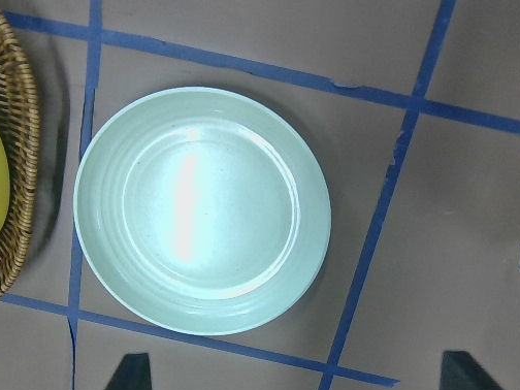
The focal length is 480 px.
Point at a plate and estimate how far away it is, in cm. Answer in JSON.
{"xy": [202, 200], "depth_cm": 38.5}
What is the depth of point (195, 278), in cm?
40.8
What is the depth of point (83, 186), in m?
0.37
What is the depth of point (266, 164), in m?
0.37
